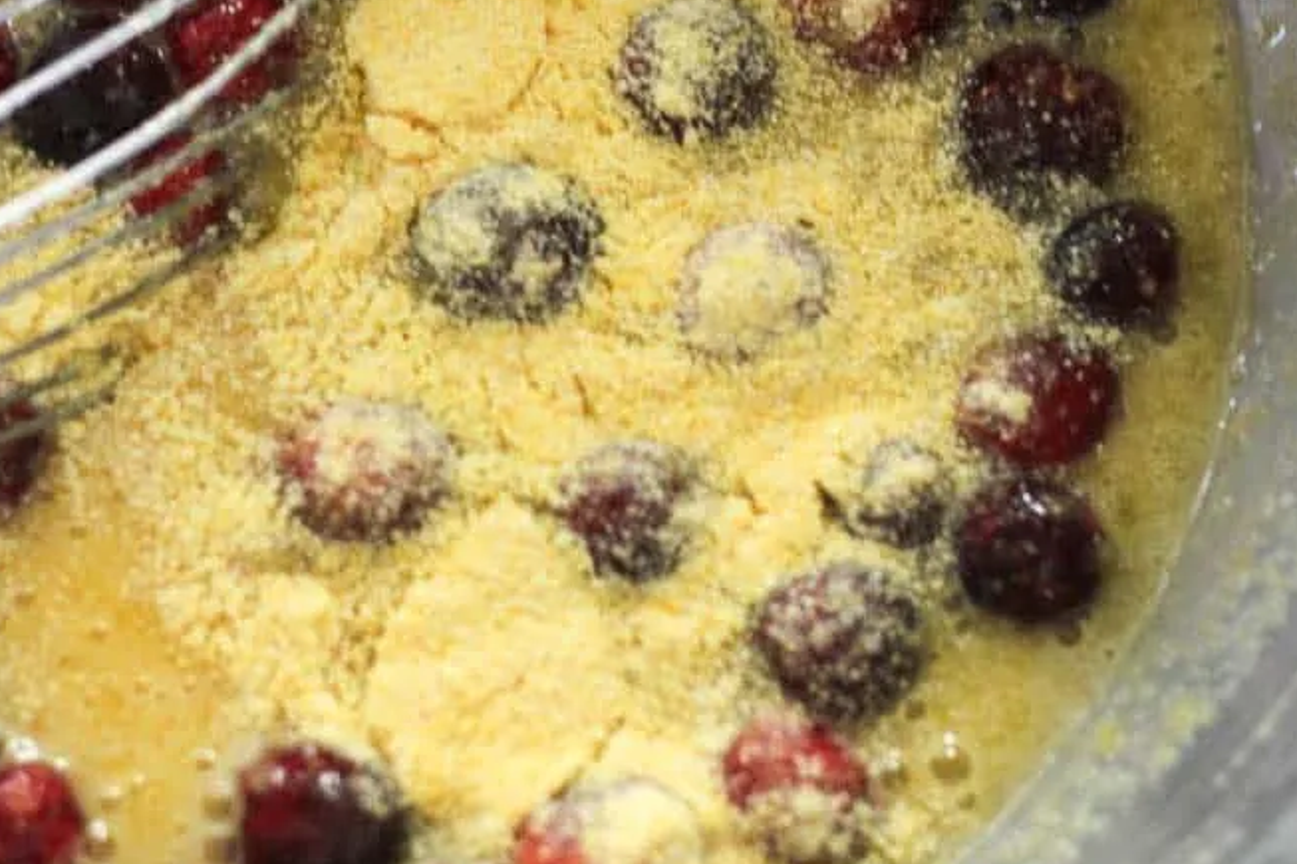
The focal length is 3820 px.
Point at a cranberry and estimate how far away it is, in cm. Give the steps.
Pixel: (505, 243)
Opposite edges: (412, 259), (602, 229)
Size in pixels = √((602 − 412)² + (259 − 229)²) = 192 px
Real size ≈ 1.6 cm
Distance from the camera = focal length × real size / size in pixels = 3820 × 1.6 / 192 = 31.8 cm
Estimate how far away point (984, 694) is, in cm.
31.3
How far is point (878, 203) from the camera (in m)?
0.329
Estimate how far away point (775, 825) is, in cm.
30.2
